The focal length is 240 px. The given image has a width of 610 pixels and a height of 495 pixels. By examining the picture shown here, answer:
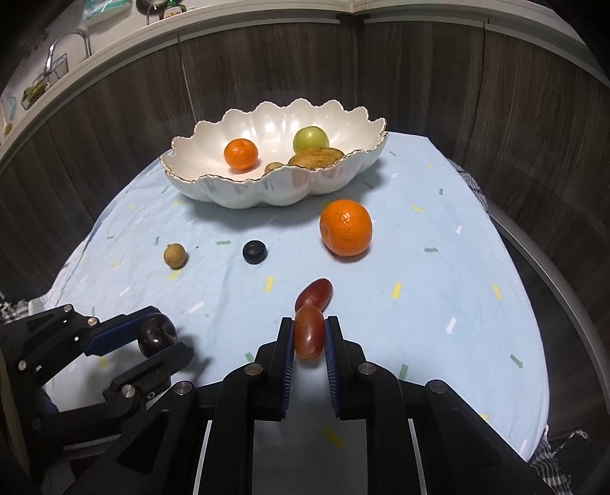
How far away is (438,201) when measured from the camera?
0.766ft

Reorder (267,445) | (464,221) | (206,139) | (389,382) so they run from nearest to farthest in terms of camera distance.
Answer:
1. (389,382)
2. (267,445)
3. (464,221)
4. (206,139)

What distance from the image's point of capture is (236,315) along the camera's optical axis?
163mm

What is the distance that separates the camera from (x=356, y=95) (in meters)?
0.53

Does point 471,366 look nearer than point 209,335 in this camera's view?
Yes

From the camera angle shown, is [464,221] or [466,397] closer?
[466,397]

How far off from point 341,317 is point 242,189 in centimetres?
12.7

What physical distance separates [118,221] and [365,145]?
36.2 centimetres

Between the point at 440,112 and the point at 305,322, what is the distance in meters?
0.46

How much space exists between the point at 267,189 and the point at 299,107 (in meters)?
0.26

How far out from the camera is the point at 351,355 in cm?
9.0

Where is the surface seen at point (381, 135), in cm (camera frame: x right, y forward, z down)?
(7.8, 21.6, -13.6)

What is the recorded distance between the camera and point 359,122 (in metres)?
0.29

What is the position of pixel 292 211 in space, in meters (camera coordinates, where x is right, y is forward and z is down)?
(-0.016, 0.236, -0.052)

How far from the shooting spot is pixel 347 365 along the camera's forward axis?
0.08m

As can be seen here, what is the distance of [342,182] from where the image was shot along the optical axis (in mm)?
207

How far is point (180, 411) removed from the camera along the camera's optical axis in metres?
0.05

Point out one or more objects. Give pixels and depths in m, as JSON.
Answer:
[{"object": "red grape", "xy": [309, 337], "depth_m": 0.112}, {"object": "tan longan", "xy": [175, 255], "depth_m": 0.188}, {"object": "dark blueberry", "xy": [255, 251], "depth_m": 0.192}, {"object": "green fruit", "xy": [310, 138], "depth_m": 0.264}, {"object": "pale blue cloth", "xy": [438, 285], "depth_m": 0.163}, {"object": "white scalloped bowl", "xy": [244, 192], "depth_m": 0.187}]
